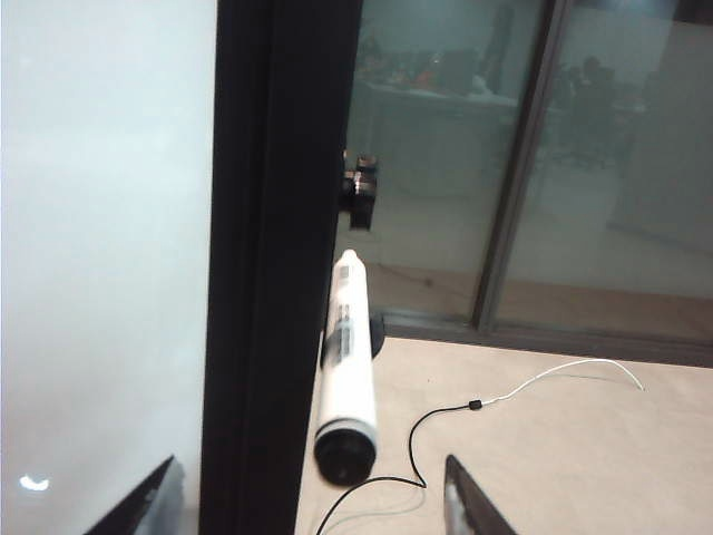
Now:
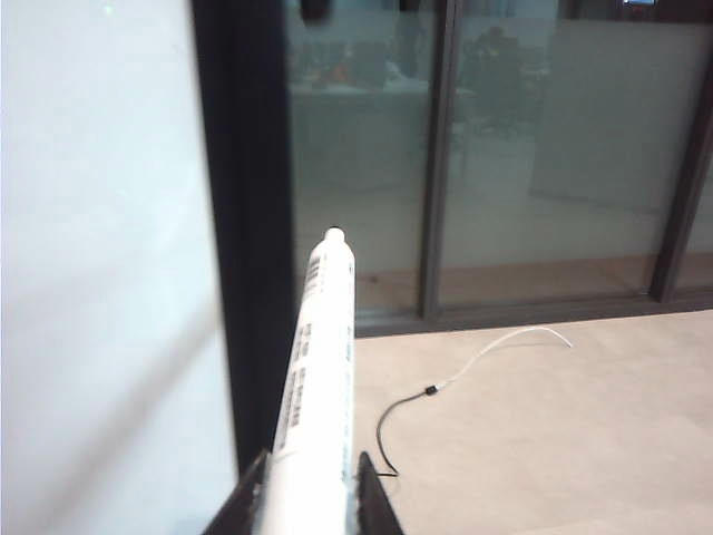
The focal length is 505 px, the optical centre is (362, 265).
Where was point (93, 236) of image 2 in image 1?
out of view
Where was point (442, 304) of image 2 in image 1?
[500, 319]
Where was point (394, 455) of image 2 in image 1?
[424, 465]
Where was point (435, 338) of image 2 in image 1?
[487, 352]
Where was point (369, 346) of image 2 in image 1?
[413, 347]
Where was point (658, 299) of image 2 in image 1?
out of view
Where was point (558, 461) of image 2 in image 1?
[613, 510]
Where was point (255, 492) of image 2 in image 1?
on the gripper
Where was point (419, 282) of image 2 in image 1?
[479, 288]
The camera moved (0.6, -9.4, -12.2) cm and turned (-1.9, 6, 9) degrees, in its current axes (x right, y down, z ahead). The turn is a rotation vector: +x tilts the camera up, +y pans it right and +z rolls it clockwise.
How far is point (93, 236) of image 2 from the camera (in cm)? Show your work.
In image 1: out of view, so can't triangulate
Estimated depth ≈ 22.5 cm
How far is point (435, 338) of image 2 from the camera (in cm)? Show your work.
In image 1: (487, 352)
Lens distortion: small
Corrected for the turn = (487, 352) rotated by (1.9, -6, -9) degrees = (442, 317)
Parallax in y = 317 − 338 = -21 px
Pixels from centre = 317 − 265 = 52 px
Depth = (focal length × move down − pixels from centre × move ahead) ÷ parallax = (505 × (-9.4) − 52 × (-12.2)) ÷ (-21) = (-4747 − (-634.4)) ÷ (-21) = -4112.6 ÷ (-21) = 195.8 cm
